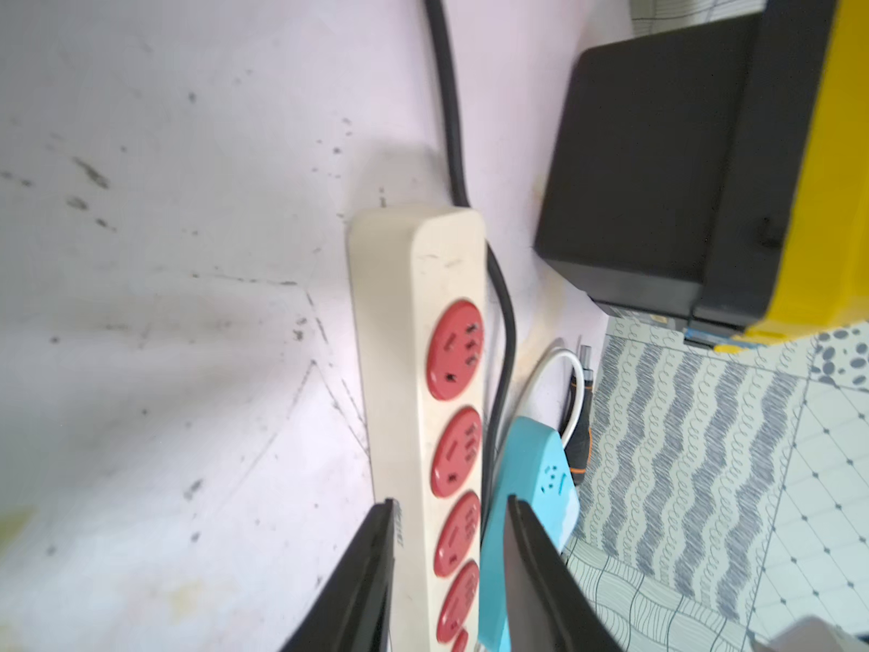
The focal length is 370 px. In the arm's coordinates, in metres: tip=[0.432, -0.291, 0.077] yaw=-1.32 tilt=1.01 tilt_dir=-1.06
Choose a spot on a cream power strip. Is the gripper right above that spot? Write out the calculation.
Cream power strip: at (416, 248)
Spot straight below the gripper: (308, 449)
Gap right in the image ≈ 0.021 m
Gap up in the image ≈ 0.064 m
Image right, in the arm's axes = (cos(yaw), sin(yaw)) = (cos(-1.32), sin(-1.32)) = (0.248, -0.969)
Image up, in the arm's axes = (-sin(yaw), cos(yaw)) = (0.969, 0.248)
Move = gap right · image right + gap up · image up = 0.021 · (0.248, -0.969) + 0.064 · (0.969, 0.248) = (0.067, -0.004) m
New position = tip + move = (0.432, -0.291) + (0.067, -0.004) = (0.499, -0.295) m
Length of the move = √(0.067² + (-0.004)²) = 0.067 m
Lined up (within 0.02 m)? 0.067 ≥ 0.02, so no
